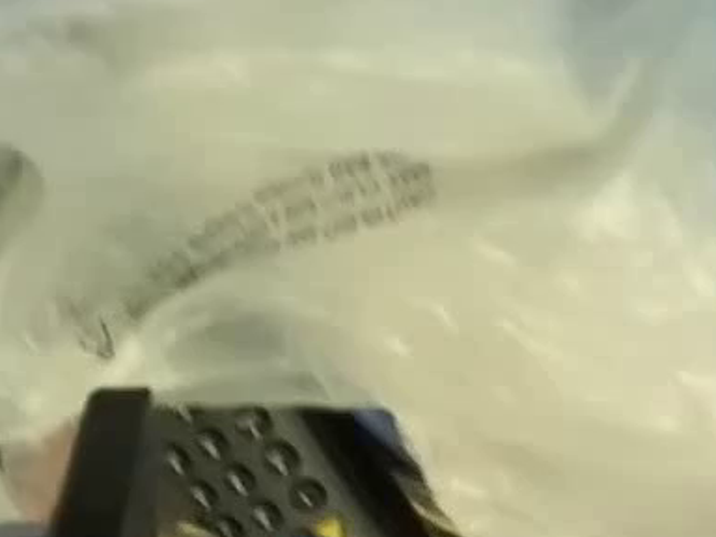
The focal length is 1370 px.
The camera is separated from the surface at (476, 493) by 27.5 centimeters.
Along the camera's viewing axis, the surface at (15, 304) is 28.1 centimeters out.
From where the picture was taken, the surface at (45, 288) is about 27.7 centimeters away.
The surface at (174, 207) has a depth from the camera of 25.7 centimeters.
